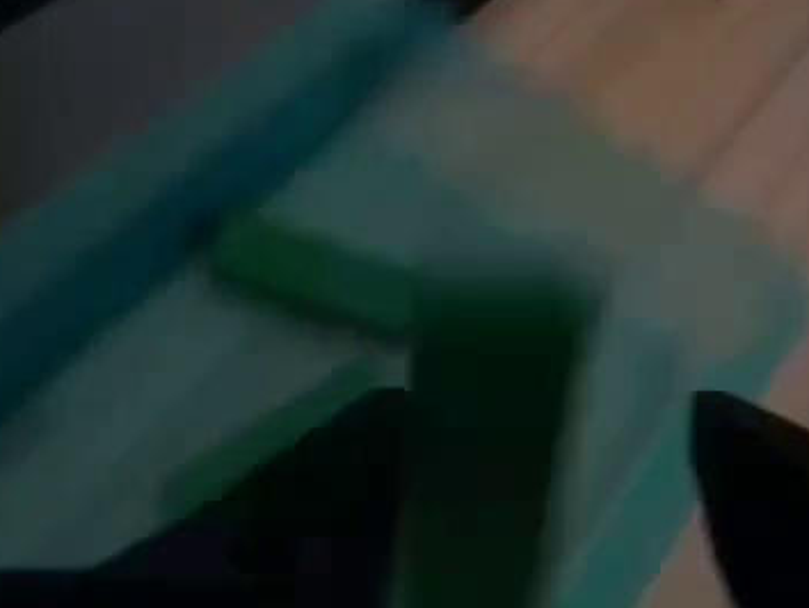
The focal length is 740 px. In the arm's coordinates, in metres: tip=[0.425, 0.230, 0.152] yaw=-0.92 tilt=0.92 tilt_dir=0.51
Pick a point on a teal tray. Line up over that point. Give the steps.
Teal tray: at (46, 270)
Spot straight below the gripper: (439, 599)
Gap right in the image ≈ -0.118 m
Gap up in the image ≈ 0.074 m
Image right, in the arm's axes = (cos(yaw), sin(yaw)) = (cos(-0.92), sin(-0.92)) = (0.606, -0.796)
Image up, in the arm's axes = (-sin(yaw), cos(yaw)) = (0.796, 0.606)
Move = gap right * image right + gap up * image up = -0.118 * (0.606, -0.796) + 0.074 * (0.796, 0.606) = (-0.013, 0.139) m
New position = tip + move = (0.425, 0.230) + (-0.013, 0.139) = (0.412, 0.369) m
Length of the move = sqrt((-0.013)^2 + 0.139^2) = 0.140 m
Already lined up (within 0.02 m)? 0.140 >= 0.02, so no
